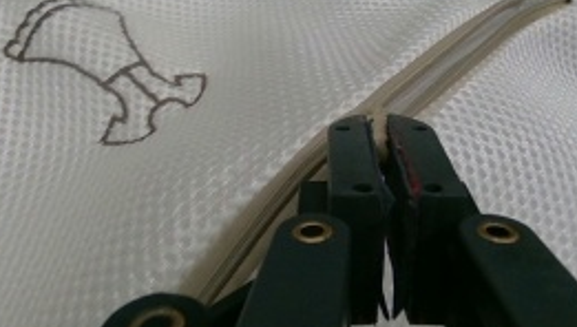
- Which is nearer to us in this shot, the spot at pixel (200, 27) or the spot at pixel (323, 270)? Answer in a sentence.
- The spot at pixel (323, 270) is closer to the camera.
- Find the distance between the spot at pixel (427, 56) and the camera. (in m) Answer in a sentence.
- Its depth is about 0.169 m.
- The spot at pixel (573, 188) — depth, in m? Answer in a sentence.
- I'd say 0.151 m.
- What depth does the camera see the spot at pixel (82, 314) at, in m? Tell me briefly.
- Maybe 0.130 m.
